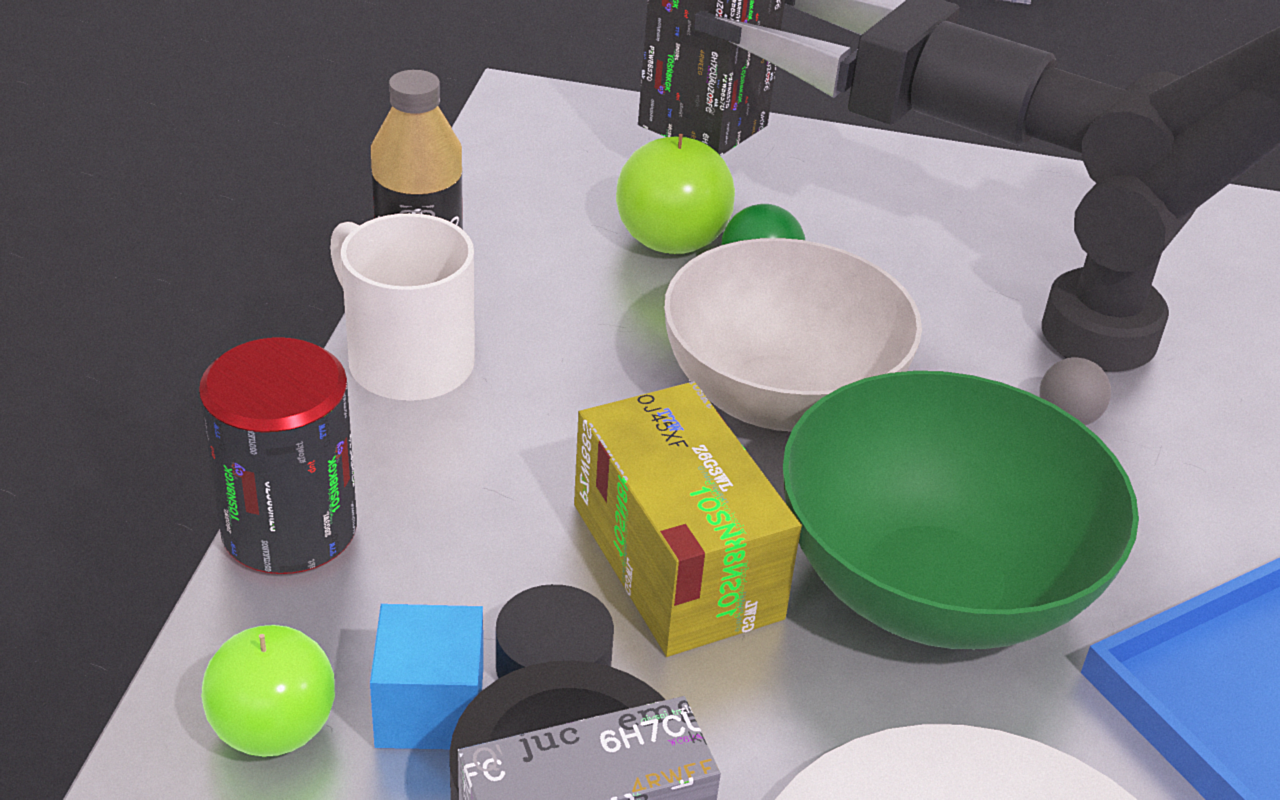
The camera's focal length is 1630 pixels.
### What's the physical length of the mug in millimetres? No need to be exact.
About 114 mm

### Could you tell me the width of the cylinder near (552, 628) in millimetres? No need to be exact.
About 59 mm

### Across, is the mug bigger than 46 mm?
Yes

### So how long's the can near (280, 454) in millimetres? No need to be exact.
About 126 mm

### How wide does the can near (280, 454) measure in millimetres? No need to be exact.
About 72 mm

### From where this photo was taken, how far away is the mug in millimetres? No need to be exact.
About 958 mm

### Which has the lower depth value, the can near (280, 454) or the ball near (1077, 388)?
The can

